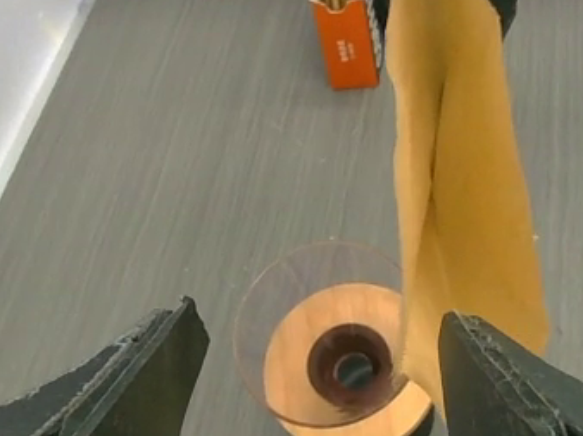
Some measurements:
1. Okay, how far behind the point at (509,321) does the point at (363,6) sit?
492 mm
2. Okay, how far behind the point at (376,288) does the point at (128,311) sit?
217 mm
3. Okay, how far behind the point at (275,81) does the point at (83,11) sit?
163 mm
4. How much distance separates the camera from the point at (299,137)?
751 mm
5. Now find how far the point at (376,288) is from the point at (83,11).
688 mm
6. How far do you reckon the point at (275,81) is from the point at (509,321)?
664 mm
